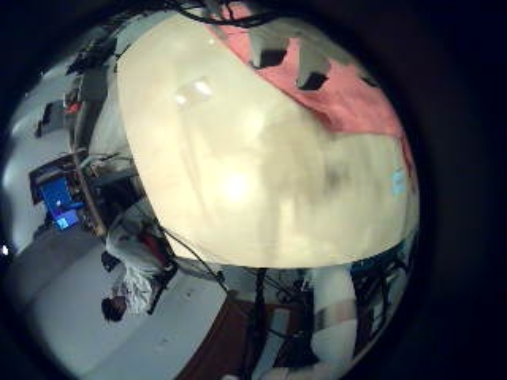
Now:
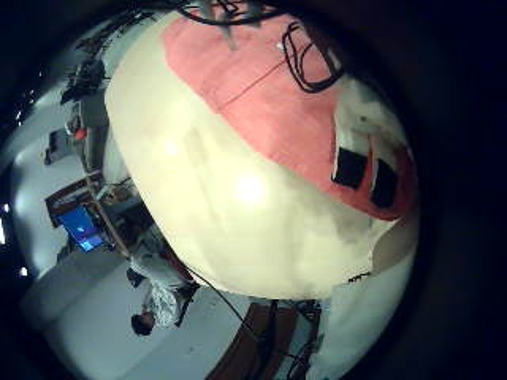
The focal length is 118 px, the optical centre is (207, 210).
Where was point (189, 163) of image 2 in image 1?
[193, 105]
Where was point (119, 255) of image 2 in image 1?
[95, 236]
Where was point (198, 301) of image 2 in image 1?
[173, 289]
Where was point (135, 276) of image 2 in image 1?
[109, 259]
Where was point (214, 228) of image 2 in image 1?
[207, 172]
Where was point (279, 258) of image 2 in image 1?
[274, 206]
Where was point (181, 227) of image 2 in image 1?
[169, 177]
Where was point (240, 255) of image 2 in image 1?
[231, 205]
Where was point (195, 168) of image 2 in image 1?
[199, 108]
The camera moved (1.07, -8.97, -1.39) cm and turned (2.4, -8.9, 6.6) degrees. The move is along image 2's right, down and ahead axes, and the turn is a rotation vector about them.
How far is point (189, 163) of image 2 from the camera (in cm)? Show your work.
Match in image 1: (193, 105)
Lens distortion: too large to triangulate
Estimated depth ~ 17.4 cm
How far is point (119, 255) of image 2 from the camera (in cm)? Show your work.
Match in image 1: (95, 236)
Lens distortion: too large to triangulate
Estimated depth ~ 187.6 cm
